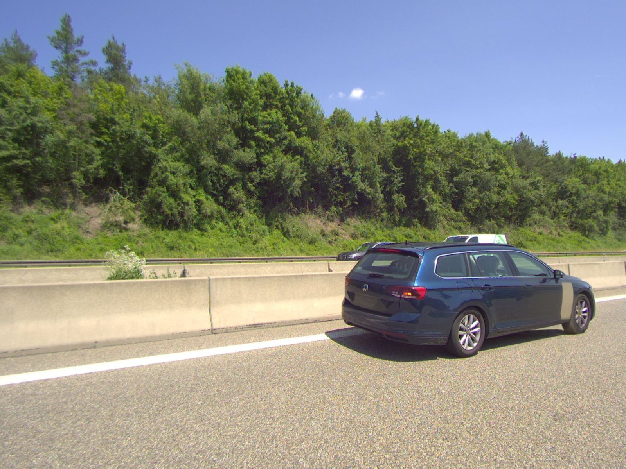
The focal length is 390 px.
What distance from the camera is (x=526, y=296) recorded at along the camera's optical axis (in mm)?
5569

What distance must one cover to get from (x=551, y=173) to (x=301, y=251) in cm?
5626

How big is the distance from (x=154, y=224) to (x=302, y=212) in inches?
556

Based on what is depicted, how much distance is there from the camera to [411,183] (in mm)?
47061

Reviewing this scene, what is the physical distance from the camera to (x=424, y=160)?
4716 centimetres

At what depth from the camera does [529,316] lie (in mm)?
5679

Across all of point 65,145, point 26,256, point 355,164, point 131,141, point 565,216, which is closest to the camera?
point 26,256

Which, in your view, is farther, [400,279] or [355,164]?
[355,164]

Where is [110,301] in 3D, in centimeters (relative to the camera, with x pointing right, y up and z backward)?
(-282, -90, -539)

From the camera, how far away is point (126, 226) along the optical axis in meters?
30.5

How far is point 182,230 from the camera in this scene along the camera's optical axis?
104 feet

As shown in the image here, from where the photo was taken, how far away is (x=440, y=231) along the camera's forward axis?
4847 centimetres

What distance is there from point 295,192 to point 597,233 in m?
59.5

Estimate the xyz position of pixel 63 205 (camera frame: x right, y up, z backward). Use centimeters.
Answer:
(-1946, 217, -3027)

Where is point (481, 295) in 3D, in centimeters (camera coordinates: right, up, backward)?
(223, -78, -508)

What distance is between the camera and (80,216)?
29.9 m

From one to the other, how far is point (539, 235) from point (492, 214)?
770 centimetres

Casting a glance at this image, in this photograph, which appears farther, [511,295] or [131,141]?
[131,141]

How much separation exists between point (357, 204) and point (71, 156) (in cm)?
2842

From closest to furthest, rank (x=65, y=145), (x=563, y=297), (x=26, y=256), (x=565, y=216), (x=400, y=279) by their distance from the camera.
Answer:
(x=400, y=279) → (x=563, y=297) → (x=26, y=256) → (x=65, y=145) → (x=565, y=216)

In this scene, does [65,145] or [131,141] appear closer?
[65,145]

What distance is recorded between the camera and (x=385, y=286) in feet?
14.5

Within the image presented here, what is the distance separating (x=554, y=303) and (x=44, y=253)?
27.5m
